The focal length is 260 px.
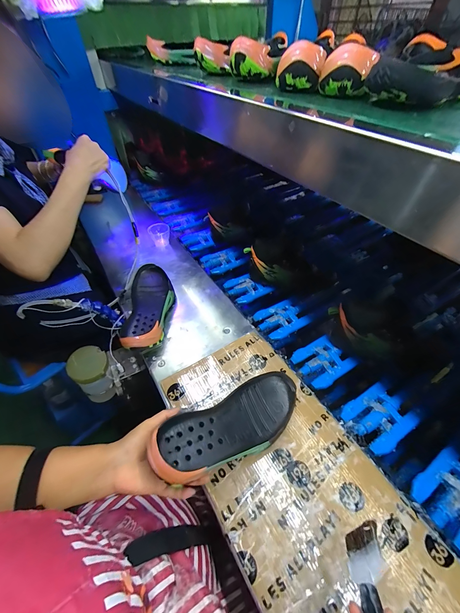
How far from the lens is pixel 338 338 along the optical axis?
0.596 metres

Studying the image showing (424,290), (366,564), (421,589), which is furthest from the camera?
(424,290)

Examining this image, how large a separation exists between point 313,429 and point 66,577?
352 millimetres

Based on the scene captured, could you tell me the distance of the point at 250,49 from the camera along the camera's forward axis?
51.2cm

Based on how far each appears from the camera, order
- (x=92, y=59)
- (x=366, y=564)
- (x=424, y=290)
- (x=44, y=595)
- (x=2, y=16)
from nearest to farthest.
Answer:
(x=44, y=595) < (x=366, y=564) < (x=2, y=16) < (x=424, y=290) < (x=92, y=59)

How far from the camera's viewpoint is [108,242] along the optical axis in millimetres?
1379

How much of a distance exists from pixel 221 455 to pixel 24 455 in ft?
0.799

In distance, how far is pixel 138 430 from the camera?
359mm

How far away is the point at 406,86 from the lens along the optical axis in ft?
1.066

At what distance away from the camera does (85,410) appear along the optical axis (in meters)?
0.931

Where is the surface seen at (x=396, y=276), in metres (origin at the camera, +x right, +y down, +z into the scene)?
(0.482, -0.088, 0.754)

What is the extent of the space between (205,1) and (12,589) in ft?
5.320

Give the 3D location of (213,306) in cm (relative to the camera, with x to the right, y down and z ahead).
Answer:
(-4.1, 0.0, 62.8)

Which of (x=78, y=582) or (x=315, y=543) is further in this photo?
(x=315, y=543)

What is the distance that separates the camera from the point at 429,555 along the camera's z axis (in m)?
0.330

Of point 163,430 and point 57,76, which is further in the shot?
point 57,76

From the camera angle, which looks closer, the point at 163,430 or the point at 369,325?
the point at 163,430

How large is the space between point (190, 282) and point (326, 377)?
40.1 centimetres

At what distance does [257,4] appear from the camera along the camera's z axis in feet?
3.755

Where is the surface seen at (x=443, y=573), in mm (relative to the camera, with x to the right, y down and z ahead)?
(262, 328, 320)

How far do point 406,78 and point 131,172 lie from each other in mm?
1127

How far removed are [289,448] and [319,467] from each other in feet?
0.161

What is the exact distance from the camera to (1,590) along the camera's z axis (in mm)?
160
